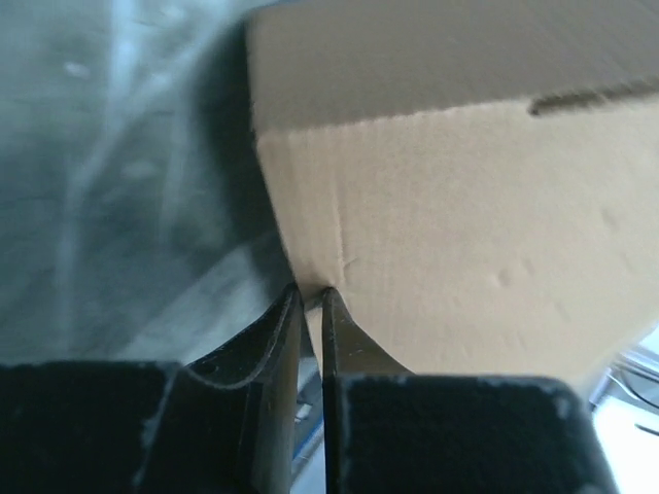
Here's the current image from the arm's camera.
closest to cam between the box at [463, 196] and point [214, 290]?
box at [463, 196]
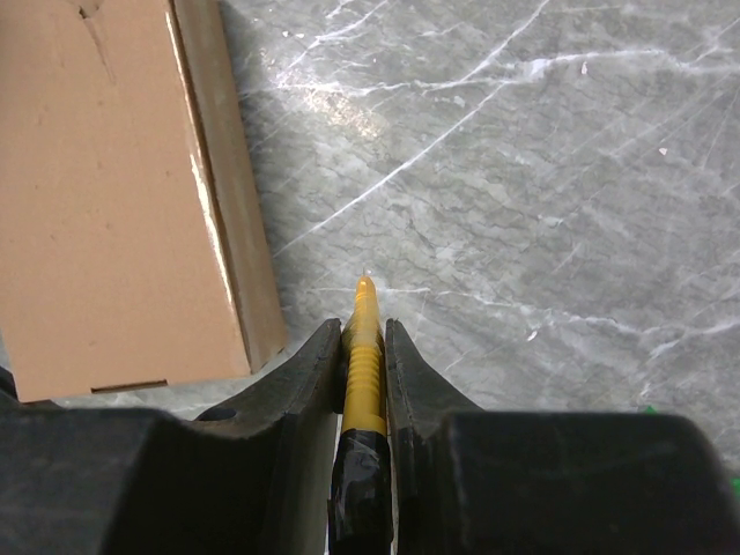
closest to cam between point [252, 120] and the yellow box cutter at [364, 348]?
yellow box cutter at [364, 348]
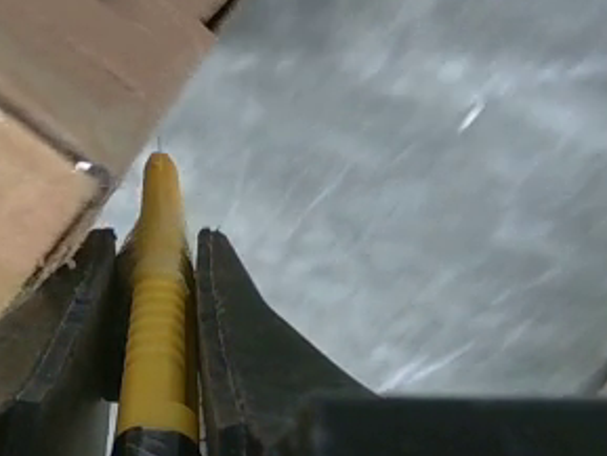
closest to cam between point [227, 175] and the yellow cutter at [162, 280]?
yellow cutter at [162, 280]
